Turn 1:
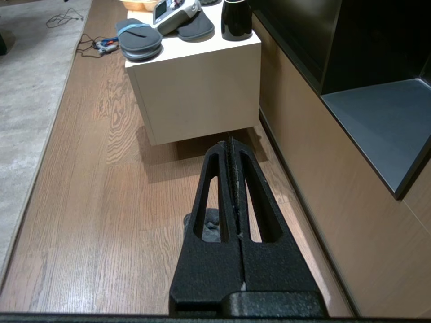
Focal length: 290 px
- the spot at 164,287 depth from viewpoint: 754 millimeters
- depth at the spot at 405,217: 443 millimeters
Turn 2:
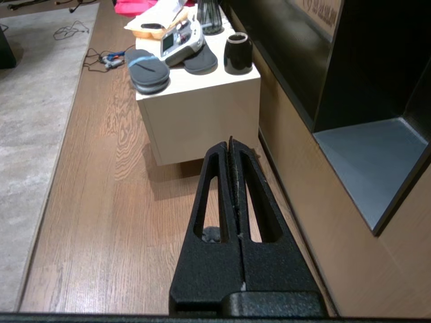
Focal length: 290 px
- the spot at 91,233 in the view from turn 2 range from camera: 991 millimeters
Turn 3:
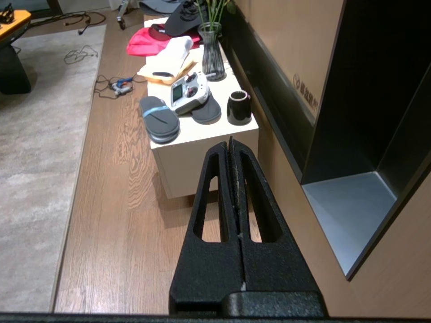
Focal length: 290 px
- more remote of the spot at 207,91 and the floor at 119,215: the floor at 119,215
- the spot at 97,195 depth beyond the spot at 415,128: 577 millimeters
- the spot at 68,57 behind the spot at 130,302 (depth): 1327 millimeters
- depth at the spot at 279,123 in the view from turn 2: 956 millimeters
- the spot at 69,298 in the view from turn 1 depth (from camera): 745 millimeters
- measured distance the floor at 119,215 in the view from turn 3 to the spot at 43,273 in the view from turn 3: 359 millimeters
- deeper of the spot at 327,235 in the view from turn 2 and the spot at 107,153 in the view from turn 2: the spot at 107,153 in the view from turn 2
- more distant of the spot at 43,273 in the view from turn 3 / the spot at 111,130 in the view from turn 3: the spot at 111,130 in the view from turn 3
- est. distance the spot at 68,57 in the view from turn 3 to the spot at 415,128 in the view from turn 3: 2469 millimeters
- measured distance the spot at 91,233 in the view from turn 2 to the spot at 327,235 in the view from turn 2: 762 millimeters
